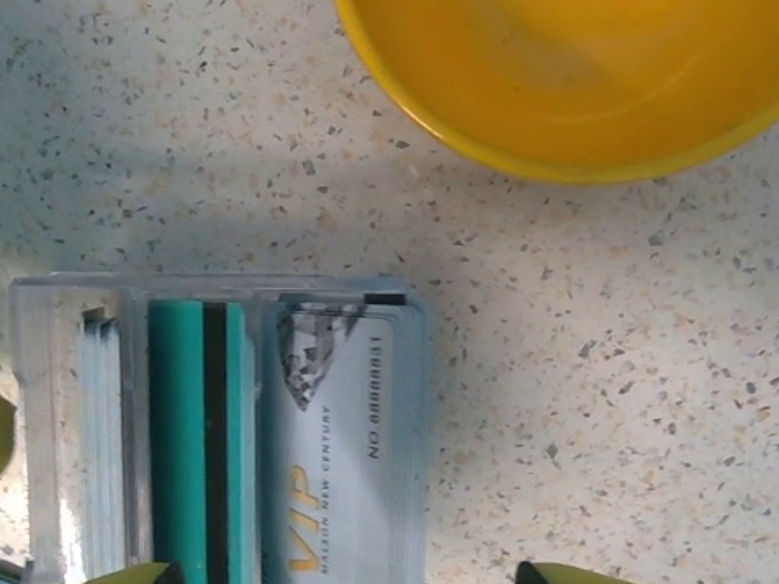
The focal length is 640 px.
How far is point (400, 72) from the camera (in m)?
0.138
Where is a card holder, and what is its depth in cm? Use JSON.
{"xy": [200, 408], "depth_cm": 15.1}
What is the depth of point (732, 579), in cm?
19.0
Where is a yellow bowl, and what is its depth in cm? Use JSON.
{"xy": [553, 67], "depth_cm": 17.5}
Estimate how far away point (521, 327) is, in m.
0.190
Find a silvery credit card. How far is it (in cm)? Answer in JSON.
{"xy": [331, 583], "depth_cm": 14.3}
